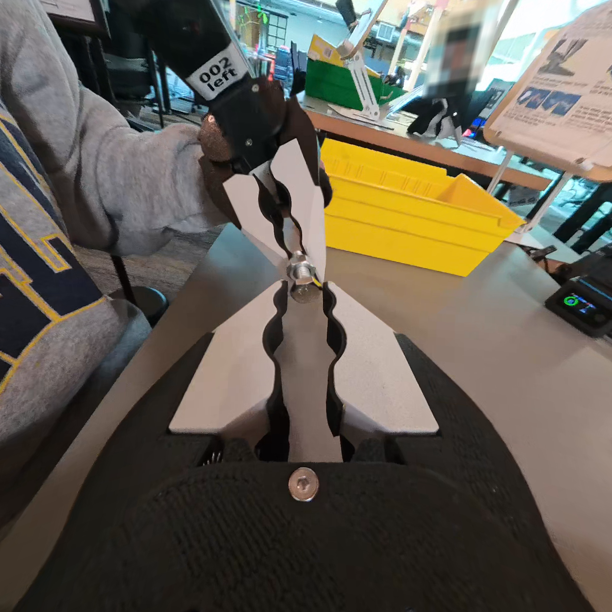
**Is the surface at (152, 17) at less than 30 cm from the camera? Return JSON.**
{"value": true}

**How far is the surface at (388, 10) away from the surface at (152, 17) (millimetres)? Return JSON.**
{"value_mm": 7328}

